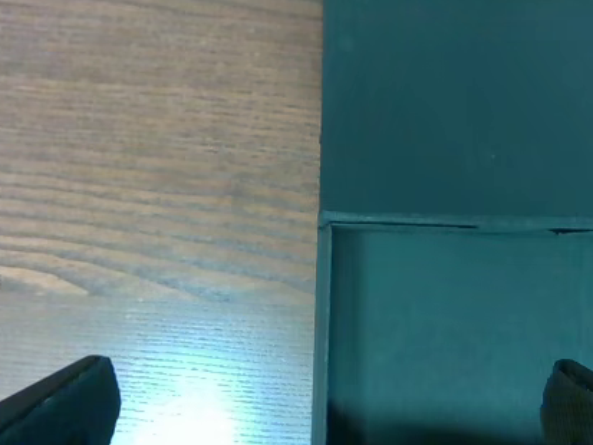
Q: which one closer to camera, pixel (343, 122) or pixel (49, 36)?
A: Pixel (343, 122), by the look of it.
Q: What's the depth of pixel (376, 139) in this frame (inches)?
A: Maybe 9.7 inches.
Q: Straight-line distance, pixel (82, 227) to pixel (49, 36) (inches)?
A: Approximately 5.2 inches.
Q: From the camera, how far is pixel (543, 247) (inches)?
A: It's about 11.9 inches away.
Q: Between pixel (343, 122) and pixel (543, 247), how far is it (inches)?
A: Looks like 6.5 inches.
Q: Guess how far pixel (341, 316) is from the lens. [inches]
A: 12.1 inches, roughly.
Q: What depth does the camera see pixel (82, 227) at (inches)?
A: Pixel (82, 227) sits about 12.5 inches away.
